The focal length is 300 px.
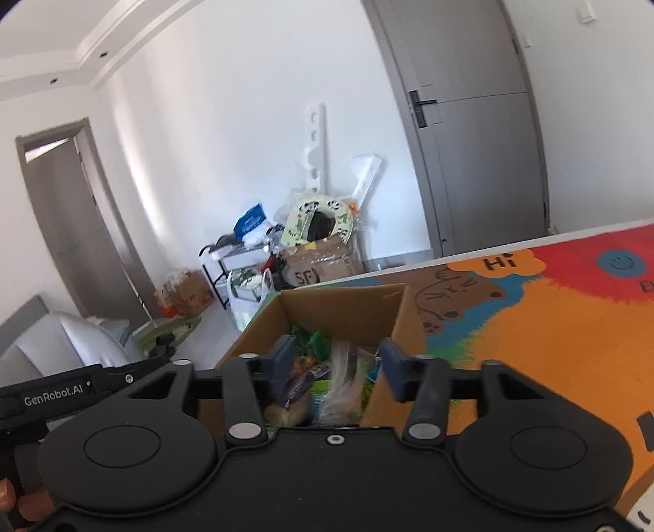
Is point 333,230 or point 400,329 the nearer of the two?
point 400,329

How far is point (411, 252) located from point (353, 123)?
90.1cm

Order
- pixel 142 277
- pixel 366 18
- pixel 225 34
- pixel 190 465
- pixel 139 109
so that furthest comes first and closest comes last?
pixel 142 277 > pixel 139 109 > pixel 225 34 > pixel 366 18 > pixel 190 465

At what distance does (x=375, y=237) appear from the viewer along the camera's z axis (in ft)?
6.459

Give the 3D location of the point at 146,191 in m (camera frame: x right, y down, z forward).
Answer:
(-1.589, -0.650, 2.129)

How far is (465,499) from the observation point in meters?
0.037

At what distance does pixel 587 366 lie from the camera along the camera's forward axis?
0.219 metres

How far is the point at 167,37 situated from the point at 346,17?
1323 mm

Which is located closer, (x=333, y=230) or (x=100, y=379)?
(x=100, y=379)

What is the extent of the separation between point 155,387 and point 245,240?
1.999 meters

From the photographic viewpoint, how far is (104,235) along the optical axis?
205.7cm

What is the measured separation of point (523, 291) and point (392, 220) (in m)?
1.570

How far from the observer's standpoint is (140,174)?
2058mm

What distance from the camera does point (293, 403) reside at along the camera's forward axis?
9.94 inches

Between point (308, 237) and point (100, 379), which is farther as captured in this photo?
point (308, 237)

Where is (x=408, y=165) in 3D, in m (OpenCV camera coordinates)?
(0.422, -0.619, 1.710)

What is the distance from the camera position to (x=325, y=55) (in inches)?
58.28

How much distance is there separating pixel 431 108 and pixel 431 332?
1.598m

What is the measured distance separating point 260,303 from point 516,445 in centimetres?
178.6

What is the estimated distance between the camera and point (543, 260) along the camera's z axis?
0.403 meters

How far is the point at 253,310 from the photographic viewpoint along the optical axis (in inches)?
69.64

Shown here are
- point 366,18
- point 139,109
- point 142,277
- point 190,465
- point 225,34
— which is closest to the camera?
point 190,465

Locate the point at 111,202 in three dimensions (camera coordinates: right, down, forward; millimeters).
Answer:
(-1899, -566, 2019)
